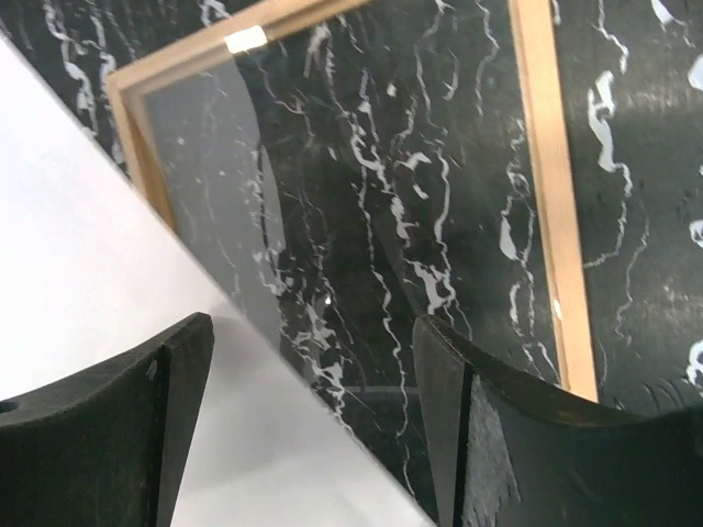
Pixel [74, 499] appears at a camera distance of 7 cm.
